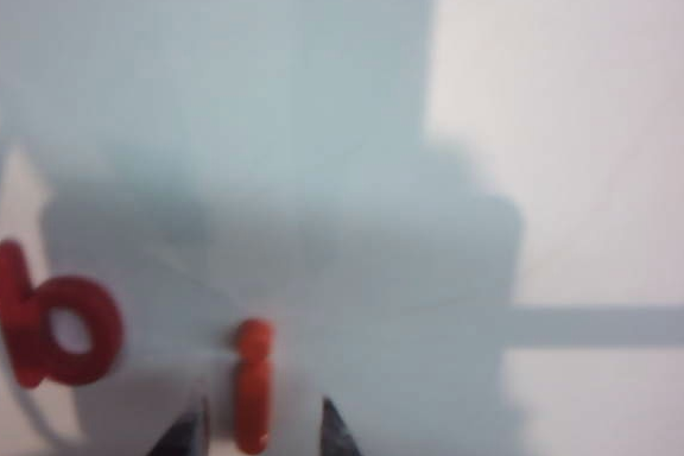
hand lateral shift for the thin orange bar (cm) = left 0.4
the thin orange bar depth from viewpoint (cm) = 12.0
fingertip distance (the red looped letter) (cm) = 5.2
